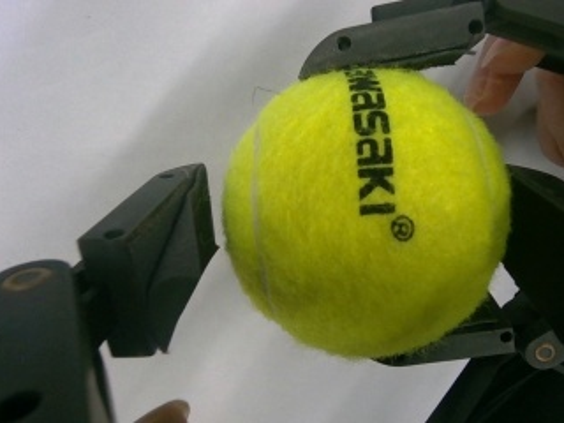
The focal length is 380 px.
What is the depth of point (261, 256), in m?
0.08
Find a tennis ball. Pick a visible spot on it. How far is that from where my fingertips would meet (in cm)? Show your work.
Where the fingertips would meet: at (351, 195), depth ≈ 10.8 cm
Tennis ball: at (367, 187), depth ≈ 6.9 cm
Forward = object depth - fingertip depth = 6.9 - 10.8 = -3.9 cm
Right of the fingertips ≈ 0.1 cm
Down from the fingertips ≈ 0.0 cm
Distance = √(forward² + right² + down²) = √((-3.9)² + 0.1² + 0.0²) = 3.9 cm
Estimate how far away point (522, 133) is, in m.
0.19
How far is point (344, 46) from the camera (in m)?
0.09
